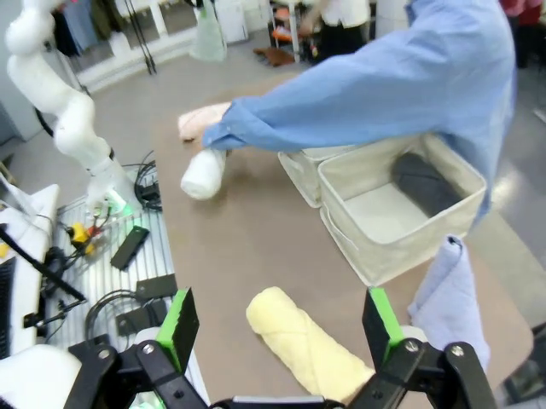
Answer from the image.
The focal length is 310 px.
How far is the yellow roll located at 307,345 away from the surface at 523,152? 255 cm.
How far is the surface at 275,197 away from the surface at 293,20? 279 cm.
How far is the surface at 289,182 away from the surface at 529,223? 178 cm.
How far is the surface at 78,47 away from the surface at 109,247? 357 cm.
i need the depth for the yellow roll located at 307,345 43 cm.
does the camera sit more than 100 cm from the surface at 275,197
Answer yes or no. No.
